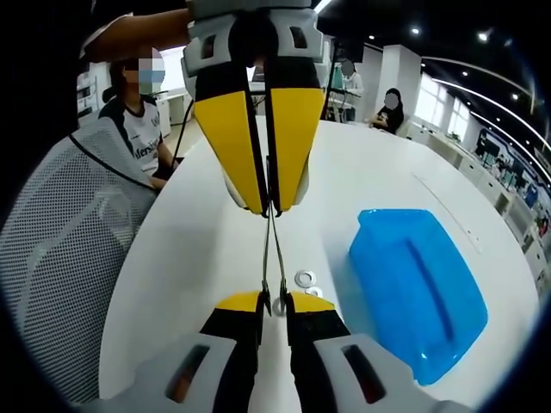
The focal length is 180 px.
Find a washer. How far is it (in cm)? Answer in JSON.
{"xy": [303, 274], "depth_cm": 16.6}
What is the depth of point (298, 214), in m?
0.232
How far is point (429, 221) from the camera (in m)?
0.170
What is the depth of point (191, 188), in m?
0.260
